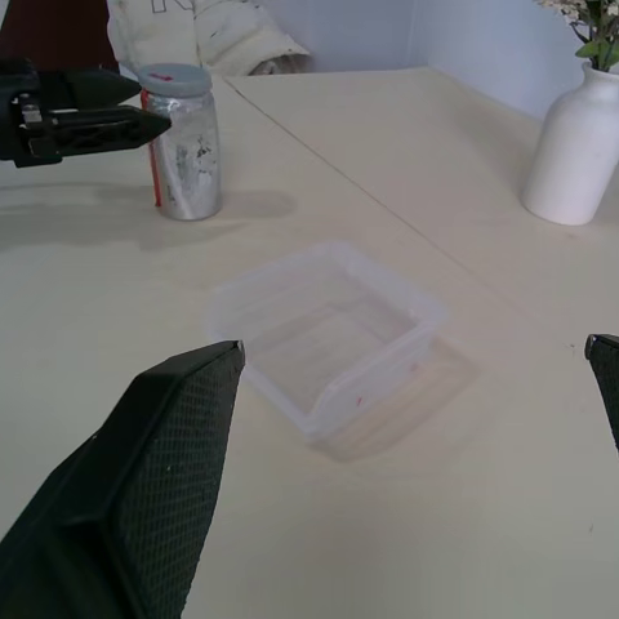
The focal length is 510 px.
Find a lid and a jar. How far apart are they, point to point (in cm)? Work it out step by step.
Lid: at (170, 80), depth ≈ 34.3 cm
Jar: at (185, 154), depth ≈ 37.2 cm
Gap in the image plane ≈ 4.1 cm
Depth gap = 37.2 - 34.3 = 2.9 cm
Total distance = √(gap in the image plane² + depth gap²) = √(4.1² + 2.9²) = 5.0 cm
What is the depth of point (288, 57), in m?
1.15
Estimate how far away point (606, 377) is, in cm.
9.4
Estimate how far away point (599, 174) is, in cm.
46.9
